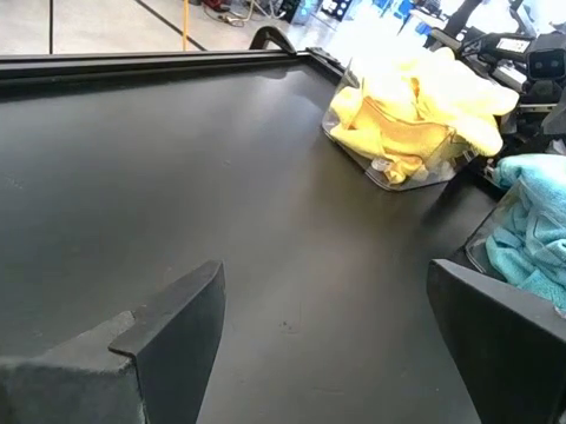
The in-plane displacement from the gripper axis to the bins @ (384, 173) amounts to 110mm right and 62mm down.
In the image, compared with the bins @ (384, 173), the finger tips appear lower.
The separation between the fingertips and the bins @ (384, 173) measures 408mm.
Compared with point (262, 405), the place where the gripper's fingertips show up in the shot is higher.
